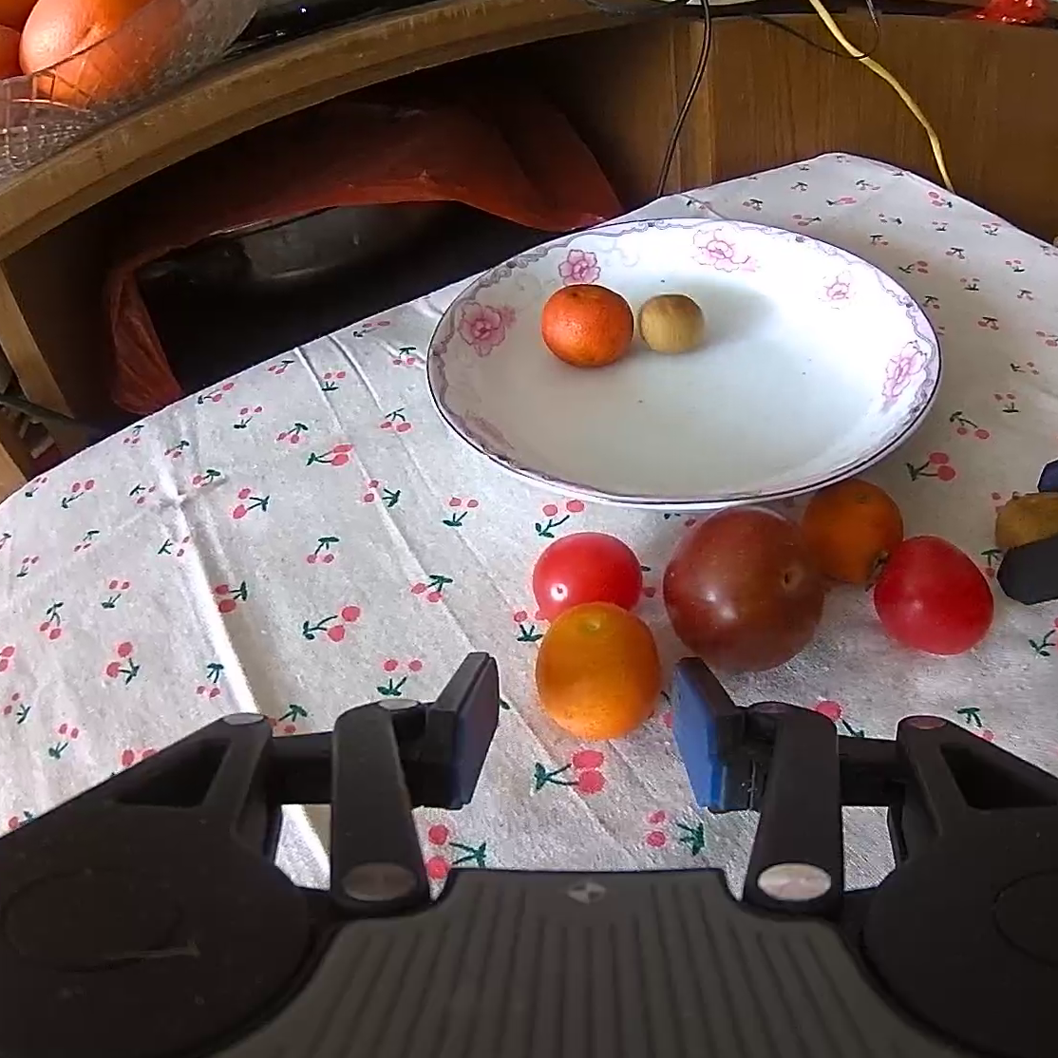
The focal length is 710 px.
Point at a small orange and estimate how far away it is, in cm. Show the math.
Position in the image: (588, 321)
Edge pixels: (540, 325), (632, 325)
Size in pixels = 632 - 540 = 92 px
Physical size ≈ 3.4 cm
Depth = focal length * physical size / size in pixels = 710 * 3.4 / 92 = 26.2 cm
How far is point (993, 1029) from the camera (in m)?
0.036
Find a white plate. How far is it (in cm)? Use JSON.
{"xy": [815, 368], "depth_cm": 25.6}
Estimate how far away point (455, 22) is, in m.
0.268
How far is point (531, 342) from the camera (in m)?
0.276
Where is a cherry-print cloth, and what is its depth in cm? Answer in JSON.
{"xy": [287, 544], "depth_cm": 22.3}
